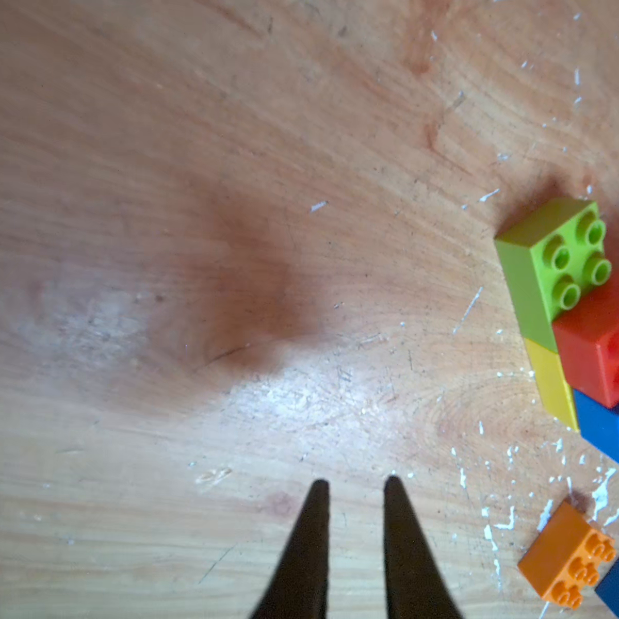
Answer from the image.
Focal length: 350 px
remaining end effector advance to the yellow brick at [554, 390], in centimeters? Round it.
about 6 cm

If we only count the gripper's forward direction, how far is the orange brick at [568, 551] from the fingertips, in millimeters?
about 53 mm

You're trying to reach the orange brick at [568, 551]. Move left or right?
right

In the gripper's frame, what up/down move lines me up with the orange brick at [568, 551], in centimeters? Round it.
12 cm down

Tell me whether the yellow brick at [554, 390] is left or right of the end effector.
right

